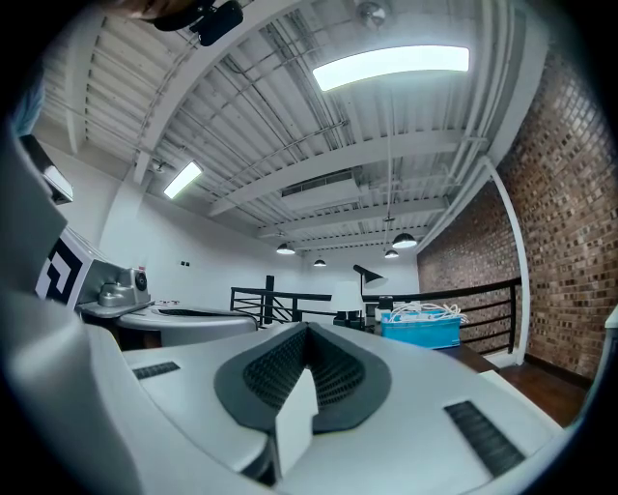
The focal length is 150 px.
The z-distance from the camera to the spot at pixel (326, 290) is 5.179 m.
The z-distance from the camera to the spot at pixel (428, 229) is 3.719 m.
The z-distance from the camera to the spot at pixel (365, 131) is 1.489 m.
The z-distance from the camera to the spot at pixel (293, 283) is 5.484 m.
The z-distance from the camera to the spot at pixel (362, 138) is 1.590 m.
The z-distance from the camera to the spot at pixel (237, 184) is 2.490 m.
